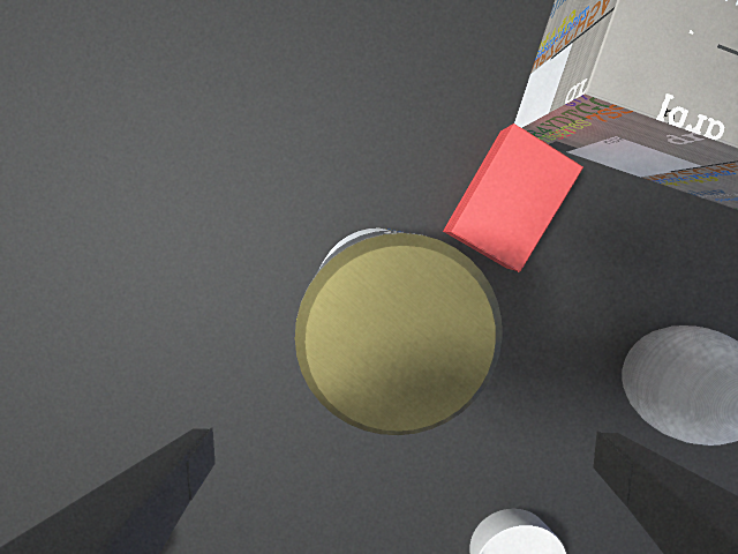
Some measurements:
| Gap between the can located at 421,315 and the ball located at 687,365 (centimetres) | 11.8 centimetres |
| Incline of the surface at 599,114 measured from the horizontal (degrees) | 90 degrees |
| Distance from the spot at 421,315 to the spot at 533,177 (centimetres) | 13.2 centimetres |
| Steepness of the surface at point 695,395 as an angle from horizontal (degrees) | 38 degrees |
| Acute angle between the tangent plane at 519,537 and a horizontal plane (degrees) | 0 degrees |
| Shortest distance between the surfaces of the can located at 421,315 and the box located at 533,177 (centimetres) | 1.6 centimetres |
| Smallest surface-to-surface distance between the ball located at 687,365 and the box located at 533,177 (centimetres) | 8.6 centimetres |
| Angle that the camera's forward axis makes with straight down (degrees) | 9 degrees |
